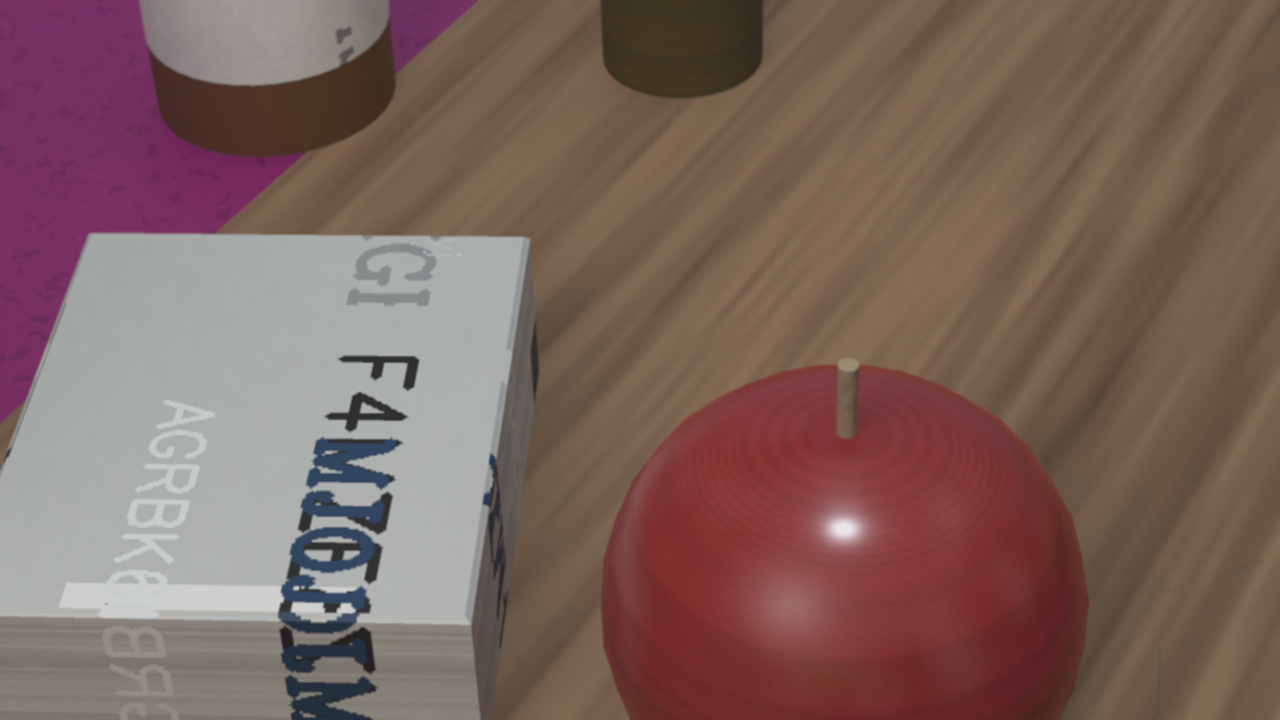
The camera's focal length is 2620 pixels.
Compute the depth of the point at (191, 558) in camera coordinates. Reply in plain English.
It's roughly 33.9 centimetres from the lens.

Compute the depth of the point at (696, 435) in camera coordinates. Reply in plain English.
It's roughly 31.8 centimetres from the lens.

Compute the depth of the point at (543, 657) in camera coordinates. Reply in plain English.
It's roughly 36.1 centimetres from the lens.

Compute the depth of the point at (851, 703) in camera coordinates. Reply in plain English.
It's roughly 29.9 centimetres from the lens.

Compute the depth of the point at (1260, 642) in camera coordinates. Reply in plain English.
It's roughly 35.9 centimetres from the lens.

